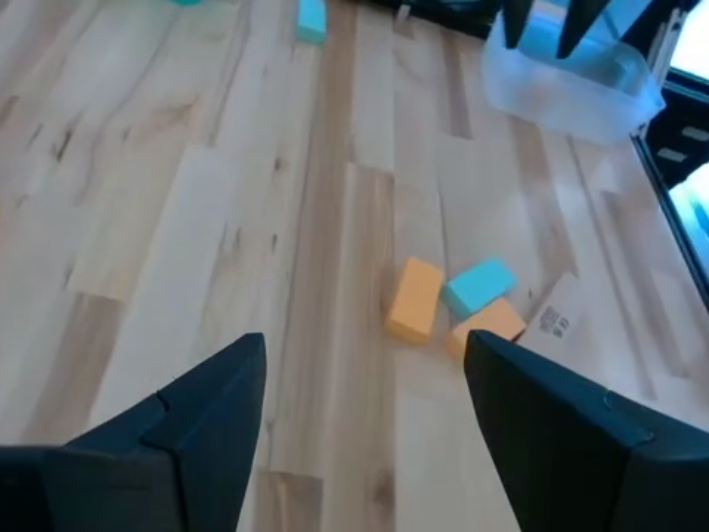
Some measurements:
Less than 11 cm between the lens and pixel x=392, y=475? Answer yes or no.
No
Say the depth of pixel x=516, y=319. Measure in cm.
Roughly 36.5 cm
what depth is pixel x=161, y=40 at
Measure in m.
Roughly 0.428 m
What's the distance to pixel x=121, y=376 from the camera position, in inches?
Roughly 10.2 in
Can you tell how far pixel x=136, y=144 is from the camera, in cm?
Roughly 35.3 cm
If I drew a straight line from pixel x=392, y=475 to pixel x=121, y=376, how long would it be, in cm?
Roughly 16.6 cm
